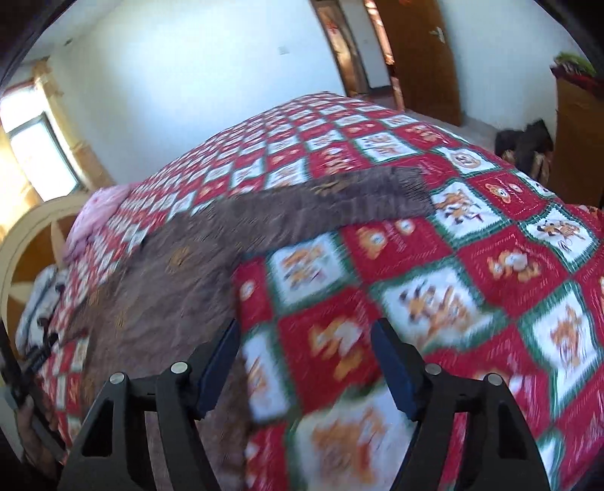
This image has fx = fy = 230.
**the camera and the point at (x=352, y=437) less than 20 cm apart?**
yes

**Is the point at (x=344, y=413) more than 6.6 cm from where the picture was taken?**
yes

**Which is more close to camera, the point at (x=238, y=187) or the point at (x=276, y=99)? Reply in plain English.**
I'd say the point at (x=238, y=187).

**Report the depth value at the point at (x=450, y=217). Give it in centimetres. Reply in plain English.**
21.1 cm from the camera.

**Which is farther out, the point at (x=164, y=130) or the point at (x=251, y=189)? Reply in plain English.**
Probably the point at (x=164, y=130).

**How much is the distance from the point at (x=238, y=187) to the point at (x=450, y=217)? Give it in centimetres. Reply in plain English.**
They're about 39.7 cm apart.

